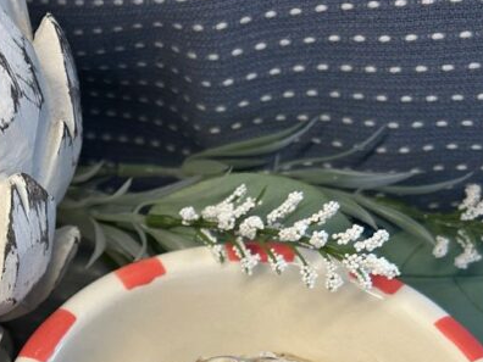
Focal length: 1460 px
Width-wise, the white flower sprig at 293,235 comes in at 22 millimeters.
